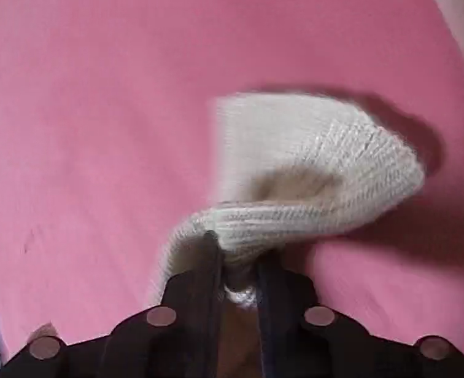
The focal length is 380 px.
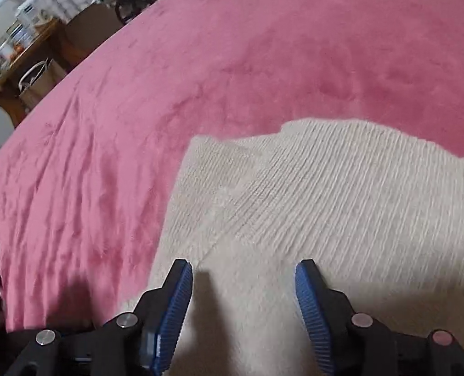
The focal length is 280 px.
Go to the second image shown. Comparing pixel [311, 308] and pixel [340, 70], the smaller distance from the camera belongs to pixel [311, 308].
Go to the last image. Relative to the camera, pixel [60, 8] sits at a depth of 103.8 cm.
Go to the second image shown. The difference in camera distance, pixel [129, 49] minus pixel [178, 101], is 17.2 cm.
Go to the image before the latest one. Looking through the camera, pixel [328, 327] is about 7.9 cm away.
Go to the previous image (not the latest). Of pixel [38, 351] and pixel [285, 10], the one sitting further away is pixel [285, 10].
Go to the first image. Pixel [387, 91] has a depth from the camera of 11.2 cm.
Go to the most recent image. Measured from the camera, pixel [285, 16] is 31.1 cm away.
